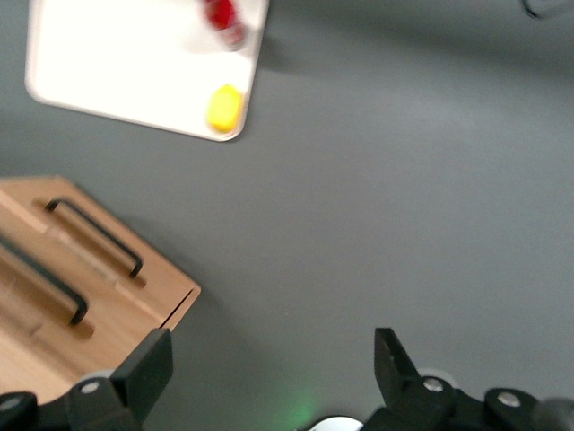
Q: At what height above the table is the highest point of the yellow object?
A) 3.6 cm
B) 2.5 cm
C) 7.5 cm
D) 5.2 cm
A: A
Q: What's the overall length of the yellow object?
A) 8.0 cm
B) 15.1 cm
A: A
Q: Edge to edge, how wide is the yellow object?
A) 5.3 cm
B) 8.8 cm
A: A
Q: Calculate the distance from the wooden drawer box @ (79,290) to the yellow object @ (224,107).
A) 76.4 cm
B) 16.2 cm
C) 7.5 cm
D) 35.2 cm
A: D
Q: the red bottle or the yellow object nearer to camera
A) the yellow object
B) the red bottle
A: B
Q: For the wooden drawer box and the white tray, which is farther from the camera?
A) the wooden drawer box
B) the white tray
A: B
